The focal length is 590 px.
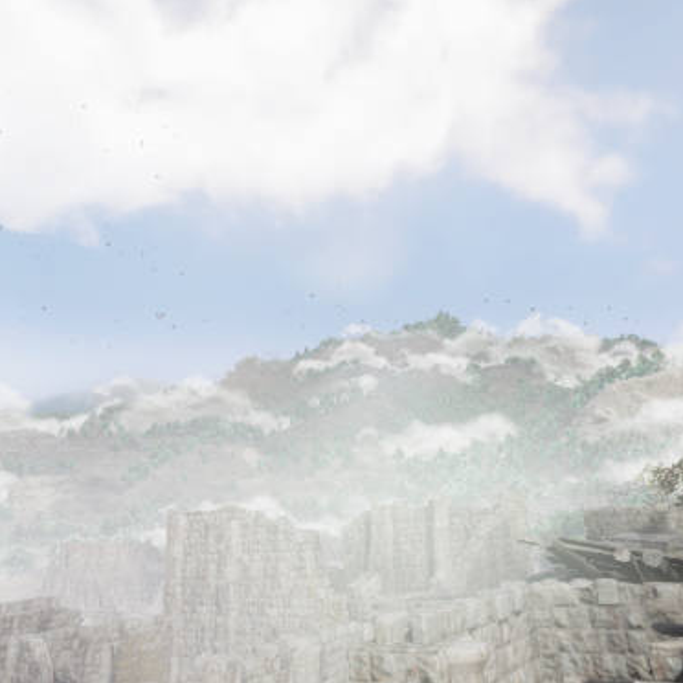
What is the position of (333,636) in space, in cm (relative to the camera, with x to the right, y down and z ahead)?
(-29, 1382, 2743)

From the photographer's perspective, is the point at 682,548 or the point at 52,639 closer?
the point at 682,548

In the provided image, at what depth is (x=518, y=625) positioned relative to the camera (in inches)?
430

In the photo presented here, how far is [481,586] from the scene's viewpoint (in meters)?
29.9

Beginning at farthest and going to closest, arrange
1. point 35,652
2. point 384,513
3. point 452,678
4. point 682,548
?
point 384,513
point 35,652
point 682,548
point 452,678

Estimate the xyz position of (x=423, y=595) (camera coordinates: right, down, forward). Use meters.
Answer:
(4.00, 12.48, 28.37)

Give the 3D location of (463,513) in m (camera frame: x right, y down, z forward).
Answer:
(7.96, 11.42, 37.78)

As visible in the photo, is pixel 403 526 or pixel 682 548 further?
pixel 403 526

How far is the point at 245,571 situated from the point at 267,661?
1157 centimetres

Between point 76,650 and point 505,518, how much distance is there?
24.4m

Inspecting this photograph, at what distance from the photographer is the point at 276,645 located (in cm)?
2446

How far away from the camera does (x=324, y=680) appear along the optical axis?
26330mm

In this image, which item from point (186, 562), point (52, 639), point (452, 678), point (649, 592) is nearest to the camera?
point (452, 678)

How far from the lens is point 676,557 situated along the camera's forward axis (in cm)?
1169

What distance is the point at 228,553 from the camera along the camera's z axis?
35.7m

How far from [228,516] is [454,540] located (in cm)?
1436

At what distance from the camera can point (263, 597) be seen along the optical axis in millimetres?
33930

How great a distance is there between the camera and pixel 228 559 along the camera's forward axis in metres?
35.6

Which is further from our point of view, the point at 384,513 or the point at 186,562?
the point at 384,513

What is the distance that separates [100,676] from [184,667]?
211 inches

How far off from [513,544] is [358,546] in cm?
1180

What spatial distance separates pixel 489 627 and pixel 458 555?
2960 centimetres

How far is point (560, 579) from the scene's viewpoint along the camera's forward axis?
1391cm
